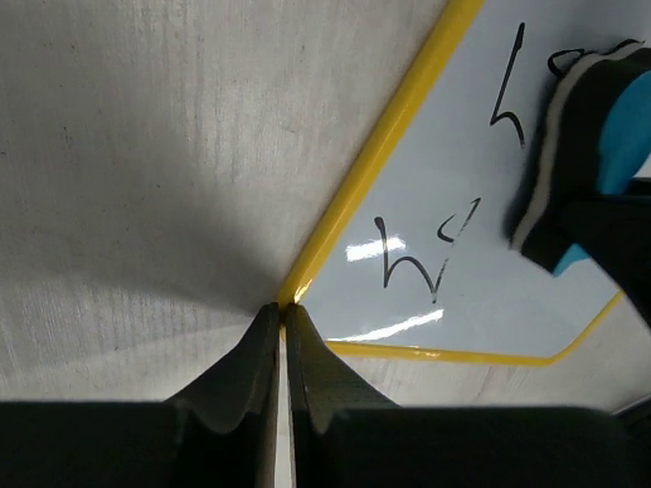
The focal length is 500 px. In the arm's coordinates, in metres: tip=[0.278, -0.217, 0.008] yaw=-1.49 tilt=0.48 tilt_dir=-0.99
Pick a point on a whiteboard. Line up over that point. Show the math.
Whiteboard: pixel (456, 166)
Going straight down, the gripper lands at: (279, 308)
Error right in the image ≈ 0.057 m
Error up in the image ≈ 0.037 m
Image right, in the arm's axes = (cos(yaw), sin(yaw)) = (cos(-1.49), sin(-1.49)) = (0.081, -0.997)
Image up, in the arm's axes = (-sin(yaw), cos(yaw)) = (0.997, 0.081)
Move = error right × image right + error up × image up = 0.057 × (0.081, -0.997) + 0.037 × (0.997, 0.081) = (0.042, -0.054) m
Goal = tip + move = (0.278, -0.217) + (0.042, -0.054) = (0.320, -0.271) m
Distance to move = √(0.042² + (-0.054)²) = 0.068 m
Lined up before the move (within 0.02 m)? 0.068 ≥ 0.02, so no
